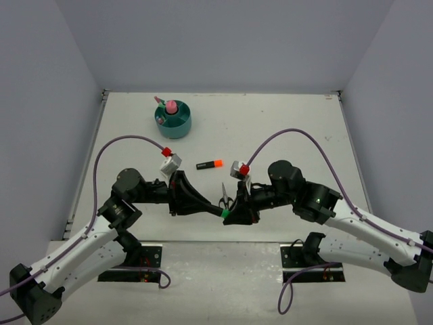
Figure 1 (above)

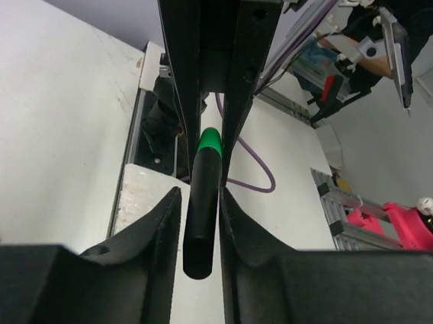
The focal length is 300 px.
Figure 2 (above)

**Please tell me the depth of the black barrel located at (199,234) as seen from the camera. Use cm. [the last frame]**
11.8 centimetres

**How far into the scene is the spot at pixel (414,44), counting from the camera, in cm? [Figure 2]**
113.3 centimetres

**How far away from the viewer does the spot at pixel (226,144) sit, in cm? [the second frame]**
19.0 centimetres

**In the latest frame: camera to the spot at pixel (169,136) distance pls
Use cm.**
53.6 centimetres

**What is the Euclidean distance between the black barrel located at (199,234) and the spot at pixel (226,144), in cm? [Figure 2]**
8.3 centimetres

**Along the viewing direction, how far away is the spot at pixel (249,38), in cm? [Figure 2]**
15.9 centimetres

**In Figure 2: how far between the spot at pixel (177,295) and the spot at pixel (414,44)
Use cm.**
126.4 centimetres

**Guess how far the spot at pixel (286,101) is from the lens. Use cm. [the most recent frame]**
102.3 centimetres

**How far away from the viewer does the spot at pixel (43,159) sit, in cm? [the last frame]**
40.8 centimetres

